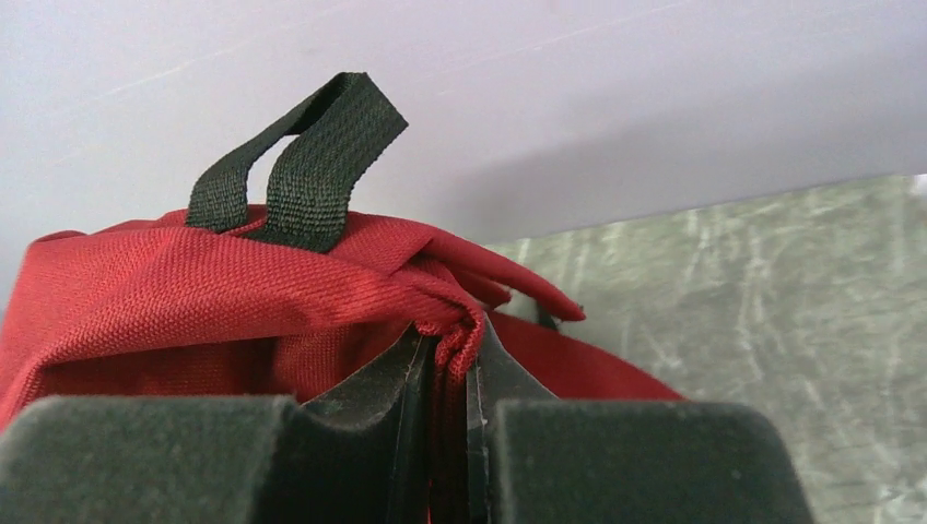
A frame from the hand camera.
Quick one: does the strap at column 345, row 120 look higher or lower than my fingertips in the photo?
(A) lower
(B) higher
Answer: (B) higher
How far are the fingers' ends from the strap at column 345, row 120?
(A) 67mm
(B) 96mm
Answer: (A) 67mm
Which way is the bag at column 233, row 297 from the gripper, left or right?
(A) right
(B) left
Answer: (B) left
